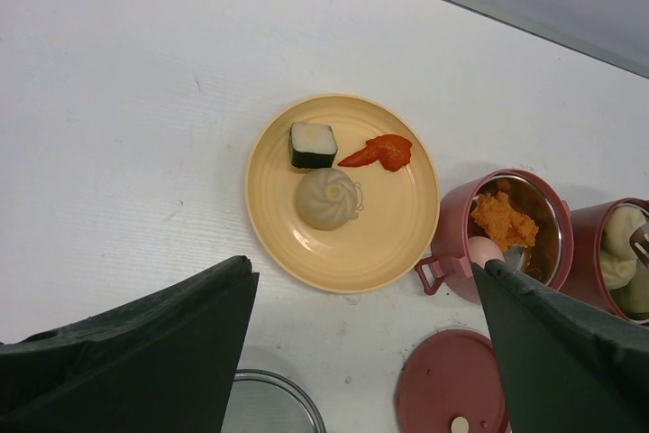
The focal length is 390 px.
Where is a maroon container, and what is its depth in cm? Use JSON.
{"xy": [585, 288], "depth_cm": 42.0}
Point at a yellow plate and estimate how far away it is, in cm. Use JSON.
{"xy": [351, 259], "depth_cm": 39.7}
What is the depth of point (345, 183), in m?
0.372
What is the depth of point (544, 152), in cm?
52.9
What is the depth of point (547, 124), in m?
0.538
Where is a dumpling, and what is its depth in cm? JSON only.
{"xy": [327, 198], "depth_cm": 36.1}
